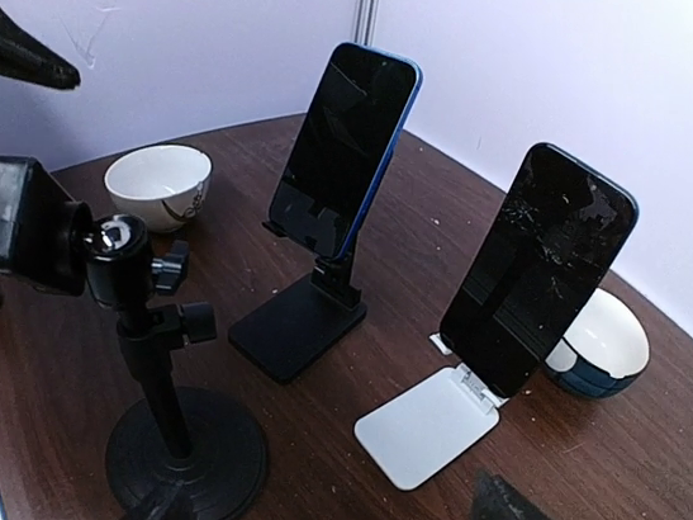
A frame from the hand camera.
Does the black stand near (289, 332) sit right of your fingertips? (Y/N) N
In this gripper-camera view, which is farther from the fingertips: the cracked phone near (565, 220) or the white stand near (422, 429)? the white stand
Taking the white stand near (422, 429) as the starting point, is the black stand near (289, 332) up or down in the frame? up
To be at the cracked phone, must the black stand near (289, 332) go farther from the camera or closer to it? closer
